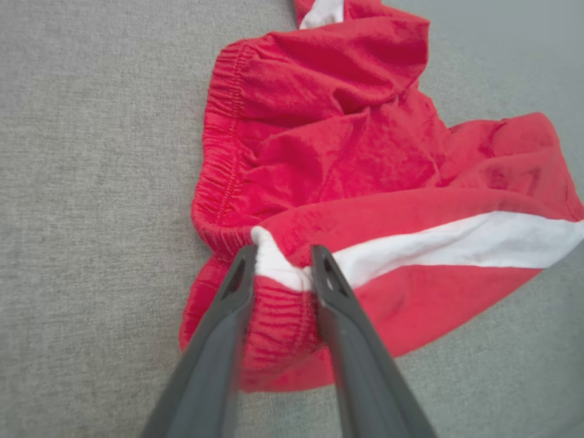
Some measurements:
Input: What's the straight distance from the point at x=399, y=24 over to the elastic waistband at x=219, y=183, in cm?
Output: The elastic waistband at x=219, y=183 lies at a distance from the point at x=399, y=24 of about 11.5 cm.
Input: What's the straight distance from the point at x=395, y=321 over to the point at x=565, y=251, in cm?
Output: The point at x=565, y=251 lies at a distance from the point at x=395, y=321 of about 15.3 cm.
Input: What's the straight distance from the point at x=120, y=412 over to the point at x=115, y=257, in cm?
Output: The point at x=115, y=257 lies at a distance from the point at x=120, y=412 of about 5.7 cm.
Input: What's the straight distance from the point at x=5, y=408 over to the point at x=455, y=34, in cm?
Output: The point at x=455, y=34 lies at a distance from the point at x=5, y=408 of about 44.7 cm.
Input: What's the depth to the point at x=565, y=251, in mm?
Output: The estimated depth of the point at x=565, y=251 from the camera is 197 mm.
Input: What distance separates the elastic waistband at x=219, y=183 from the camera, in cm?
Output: The elastic waistband at x=219, y=183 has a depth from the camera of 13.3 cm.
